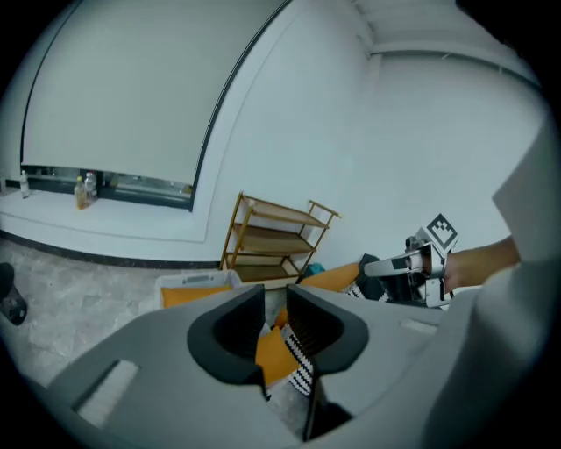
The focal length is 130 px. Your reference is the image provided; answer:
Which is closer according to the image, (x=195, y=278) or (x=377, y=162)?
(x=195, y=278)

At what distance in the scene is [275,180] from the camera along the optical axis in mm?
963

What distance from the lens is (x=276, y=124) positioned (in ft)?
2.506

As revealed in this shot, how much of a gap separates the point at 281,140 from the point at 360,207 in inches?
32.27

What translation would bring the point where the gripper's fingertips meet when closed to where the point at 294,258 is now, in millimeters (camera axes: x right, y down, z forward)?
(164, 312, 1274)

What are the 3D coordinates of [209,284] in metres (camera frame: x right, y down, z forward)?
(-0.401, 0.348, 0.674)

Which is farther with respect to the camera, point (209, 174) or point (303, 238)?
point (303, 238)

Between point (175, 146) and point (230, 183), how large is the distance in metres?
0.451

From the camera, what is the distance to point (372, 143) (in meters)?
0.922

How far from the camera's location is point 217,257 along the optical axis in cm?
101.7

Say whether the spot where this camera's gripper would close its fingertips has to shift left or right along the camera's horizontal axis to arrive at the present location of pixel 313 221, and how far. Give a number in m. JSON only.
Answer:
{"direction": "right", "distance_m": 0.256}

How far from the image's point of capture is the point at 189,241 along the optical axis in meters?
0.834

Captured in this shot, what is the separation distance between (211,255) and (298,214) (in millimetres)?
771

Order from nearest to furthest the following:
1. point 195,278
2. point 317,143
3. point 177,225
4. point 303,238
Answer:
point 195,278 → point 177,225 → point 317,143 → point 303,238

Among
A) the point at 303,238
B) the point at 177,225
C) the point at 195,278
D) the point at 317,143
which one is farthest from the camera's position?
the point at 303,238

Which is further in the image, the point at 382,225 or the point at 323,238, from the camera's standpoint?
the point at 323,238

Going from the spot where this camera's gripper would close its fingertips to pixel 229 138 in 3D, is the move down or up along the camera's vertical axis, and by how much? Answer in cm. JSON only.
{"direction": "up", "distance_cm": 55.8}

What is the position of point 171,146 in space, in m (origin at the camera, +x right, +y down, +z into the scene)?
(-0.681, -0.491, 0.632)

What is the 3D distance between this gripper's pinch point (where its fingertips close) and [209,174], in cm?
80.9

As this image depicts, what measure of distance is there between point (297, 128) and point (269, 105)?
262 millimetres

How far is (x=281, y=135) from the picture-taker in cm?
81.6

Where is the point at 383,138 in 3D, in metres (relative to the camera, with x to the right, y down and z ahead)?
(0.901, -0.743, 0.846)

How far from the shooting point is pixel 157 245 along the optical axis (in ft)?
2.341

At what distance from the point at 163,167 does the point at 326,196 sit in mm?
1375

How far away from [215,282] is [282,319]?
1.427 feet

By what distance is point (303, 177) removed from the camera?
1.077m

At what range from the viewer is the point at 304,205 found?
1240mm
